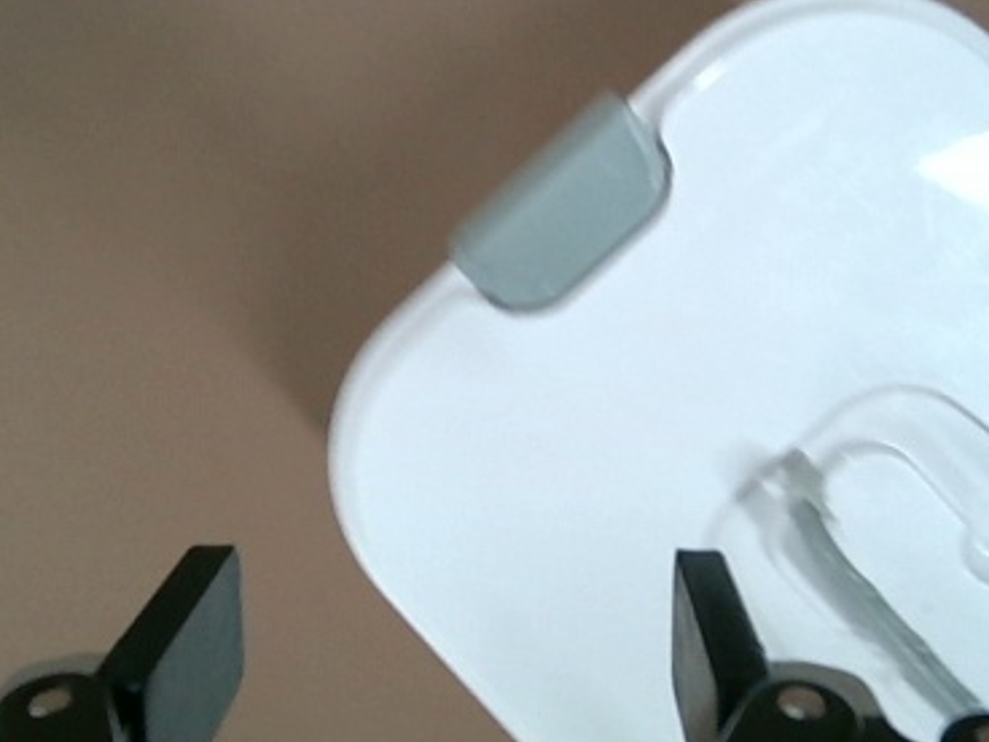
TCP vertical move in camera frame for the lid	up
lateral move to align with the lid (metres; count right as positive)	+0.097
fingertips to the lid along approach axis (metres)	0.130
